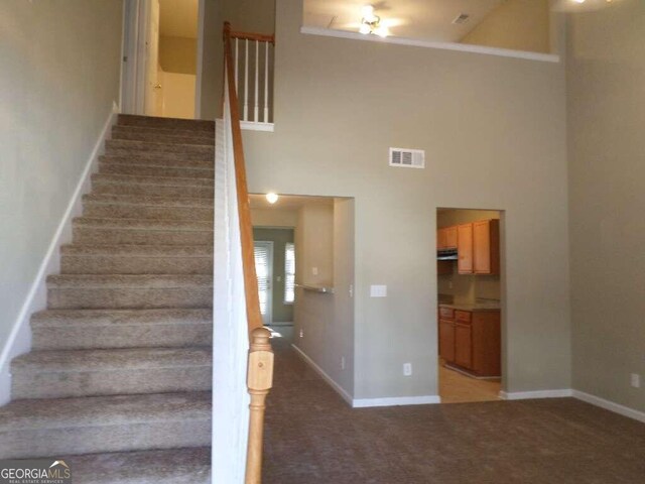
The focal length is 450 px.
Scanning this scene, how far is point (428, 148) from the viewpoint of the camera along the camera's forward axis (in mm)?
4613

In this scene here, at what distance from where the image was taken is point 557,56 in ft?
16.2

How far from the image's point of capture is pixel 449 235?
694 centimetres

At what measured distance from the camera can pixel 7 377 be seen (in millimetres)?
2203

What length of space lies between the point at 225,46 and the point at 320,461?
3568mm

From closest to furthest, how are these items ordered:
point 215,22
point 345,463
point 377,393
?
point 345,463, point 377,393, point 215,22

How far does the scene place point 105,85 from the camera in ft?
13.2

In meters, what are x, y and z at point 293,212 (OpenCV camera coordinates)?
(-0.50, -0.52, 7.84)

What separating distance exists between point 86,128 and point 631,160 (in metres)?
4.68

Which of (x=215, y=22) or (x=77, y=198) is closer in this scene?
(x=77, y=198)

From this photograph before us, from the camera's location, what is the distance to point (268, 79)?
4762 millimetres

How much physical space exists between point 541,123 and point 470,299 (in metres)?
2.83

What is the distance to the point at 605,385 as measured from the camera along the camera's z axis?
4.33 m

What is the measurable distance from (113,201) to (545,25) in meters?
5.09

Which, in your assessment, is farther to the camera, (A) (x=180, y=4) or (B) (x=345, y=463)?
(A) (x=180, y=4)

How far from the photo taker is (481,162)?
15.5 feet

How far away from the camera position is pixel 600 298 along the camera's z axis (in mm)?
4402

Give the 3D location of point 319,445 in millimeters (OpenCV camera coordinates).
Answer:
(-18, 1490, 3301)

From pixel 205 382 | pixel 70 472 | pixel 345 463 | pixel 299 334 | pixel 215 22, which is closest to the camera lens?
pixel 70 472

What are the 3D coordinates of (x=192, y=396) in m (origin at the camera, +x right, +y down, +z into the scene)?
(-0.67, 0.80, 2.31)

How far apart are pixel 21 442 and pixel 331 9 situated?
6111 millimetres

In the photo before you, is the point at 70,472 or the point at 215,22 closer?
the point at 70,472

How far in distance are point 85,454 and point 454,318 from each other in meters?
4.94
